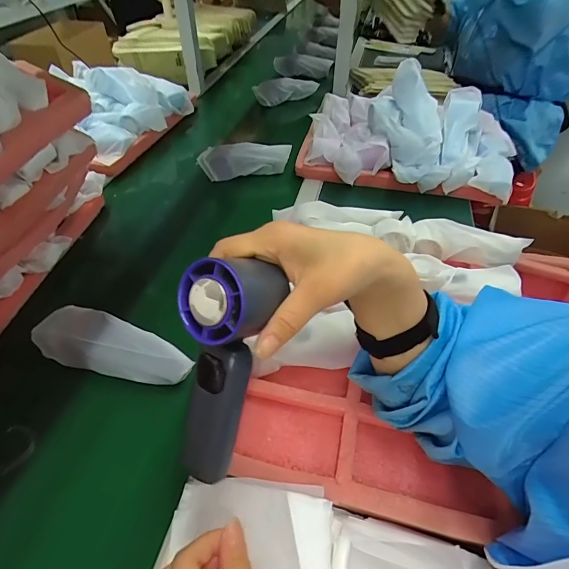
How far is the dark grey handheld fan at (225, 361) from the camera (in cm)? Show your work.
Edge pixels: (265, 261), (192, 476)
Physical span ≈ 15.6 cm
Apparent span = sqrt((265 - 192)^2 + (476 - 261)^2) = 227 px
Focal length ≈ 370 px
Depth = focal length * physical span / apparent span = 370 * 15.6 / 227 = 25.4 cm
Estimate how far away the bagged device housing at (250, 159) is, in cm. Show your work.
Edge pixels: (197, 163), (291, 150)
Physical span ≈ 19.8 cm
Apparent span = sqrt((291 - 197)^2 + (163 - 150)^2) = 95 px
Depth = focal length * physical span / apparent span = 370 * 19.8 / 95 = 77.1 cm
